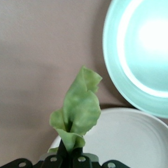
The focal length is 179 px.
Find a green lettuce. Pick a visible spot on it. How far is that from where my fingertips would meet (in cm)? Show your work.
Where the fingertips would meet: at (72, 151), depth ≈ 16.4 cm
Green lettuce: at (79, 107), depth ≈ 14.1 cm
Ahead = object depth - fingertip depth = 14.1 - 16.4 = -2.3 cm
Right of the fingertips ≈ 0.7 cm
Down from the fingertips ≈ -4.4 cm
Distance = sqrt(ahead^2 + right^2 + down^2) = sqrt((-2.3)^2 + 0.7^2 + (-4.4)^2) = 5.0 cm
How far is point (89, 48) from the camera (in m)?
0.231
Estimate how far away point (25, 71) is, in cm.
23.3
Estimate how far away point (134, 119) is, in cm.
24.2
